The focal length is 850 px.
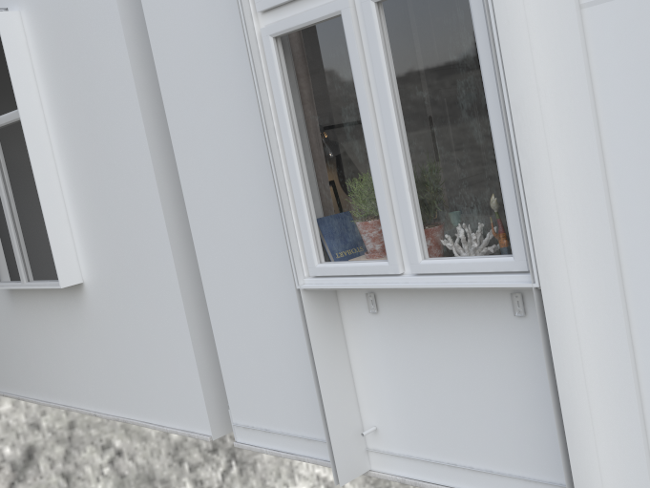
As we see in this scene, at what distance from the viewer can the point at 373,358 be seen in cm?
323

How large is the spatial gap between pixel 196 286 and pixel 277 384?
76 centimetres

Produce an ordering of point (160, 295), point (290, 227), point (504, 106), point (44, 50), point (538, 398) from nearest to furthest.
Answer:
point (504, 106)
point (538, 398)
point (290, 227)
point (160, 295)
point (44, 50)

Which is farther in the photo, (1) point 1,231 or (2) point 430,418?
(1) point 1,231

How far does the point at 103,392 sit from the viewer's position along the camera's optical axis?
5.01 meters

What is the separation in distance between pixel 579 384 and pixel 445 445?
2.36ft

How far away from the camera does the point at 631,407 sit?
2.41 m

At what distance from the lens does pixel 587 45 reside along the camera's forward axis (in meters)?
2.29

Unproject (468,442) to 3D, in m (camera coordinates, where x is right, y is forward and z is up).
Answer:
(0.50, 2.96, -0.70)

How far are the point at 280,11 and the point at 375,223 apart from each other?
83cm

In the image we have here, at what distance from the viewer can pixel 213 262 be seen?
12.7 ft

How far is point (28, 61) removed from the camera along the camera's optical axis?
4729mm

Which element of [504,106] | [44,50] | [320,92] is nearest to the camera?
[504,106]

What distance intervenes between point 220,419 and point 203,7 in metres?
2.00

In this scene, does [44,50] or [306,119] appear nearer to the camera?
[306,119]

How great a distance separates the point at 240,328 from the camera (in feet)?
12.6

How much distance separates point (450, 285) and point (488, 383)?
43cm

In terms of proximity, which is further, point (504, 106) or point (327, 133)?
point (327, 133)

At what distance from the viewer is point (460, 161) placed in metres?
2.56

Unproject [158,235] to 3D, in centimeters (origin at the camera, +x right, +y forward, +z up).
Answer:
(-80, 417, 4)

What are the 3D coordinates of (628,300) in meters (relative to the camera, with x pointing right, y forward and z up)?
(0.87, 2.37, -0.16)

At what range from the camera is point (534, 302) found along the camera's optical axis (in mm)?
2613

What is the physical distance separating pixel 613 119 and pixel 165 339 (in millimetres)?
2743
